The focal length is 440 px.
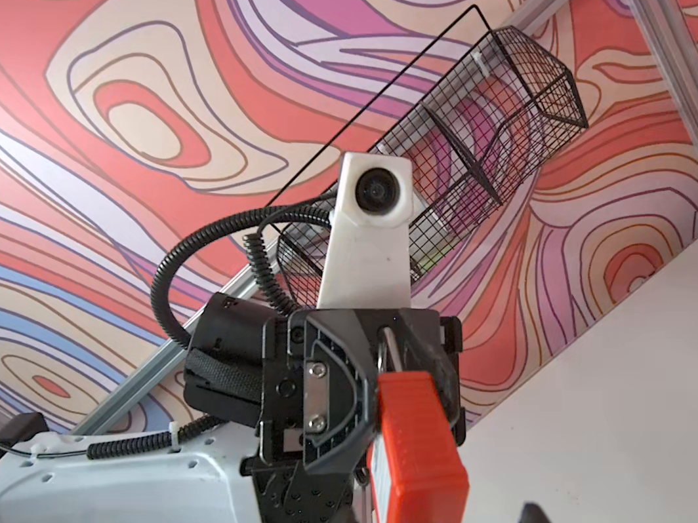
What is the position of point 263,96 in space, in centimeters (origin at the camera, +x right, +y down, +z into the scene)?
(-9.8, -19.0, 58.0)

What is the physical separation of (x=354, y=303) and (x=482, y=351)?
519 mm

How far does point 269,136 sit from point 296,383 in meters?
0.428

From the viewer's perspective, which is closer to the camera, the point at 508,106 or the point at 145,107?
the point at 508,106

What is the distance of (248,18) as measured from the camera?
21.86 inches

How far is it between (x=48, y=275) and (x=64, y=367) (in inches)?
5.07

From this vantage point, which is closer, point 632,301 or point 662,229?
point 632,301

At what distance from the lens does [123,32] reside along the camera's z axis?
0.566 meters

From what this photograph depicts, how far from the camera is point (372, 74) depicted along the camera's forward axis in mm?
566

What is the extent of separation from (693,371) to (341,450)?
46.9cm

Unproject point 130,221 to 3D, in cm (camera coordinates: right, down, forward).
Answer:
(-27.1, -4.6, 63.4)

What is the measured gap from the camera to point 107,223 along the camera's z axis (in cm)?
63.5

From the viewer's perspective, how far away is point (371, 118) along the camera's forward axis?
0.577 metres

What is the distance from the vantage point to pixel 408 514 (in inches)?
4.40

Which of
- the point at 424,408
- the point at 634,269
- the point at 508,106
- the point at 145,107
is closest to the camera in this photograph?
the point at 424,408

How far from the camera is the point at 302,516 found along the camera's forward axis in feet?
0.995

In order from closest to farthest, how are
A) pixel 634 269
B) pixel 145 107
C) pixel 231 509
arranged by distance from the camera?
pixel 231 509, pixel 145 107, pixel 634 269

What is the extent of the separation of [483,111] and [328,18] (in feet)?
0.701

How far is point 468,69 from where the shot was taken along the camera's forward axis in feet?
1.739

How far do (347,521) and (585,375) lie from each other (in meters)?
0.559

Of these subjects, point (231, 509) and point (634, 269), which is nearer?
point (231, 509)

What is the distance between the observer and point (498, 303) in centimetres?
65.9

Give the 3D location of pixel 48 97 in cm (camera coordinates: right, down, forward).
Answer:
(-33.5, -17.7, 59.0)
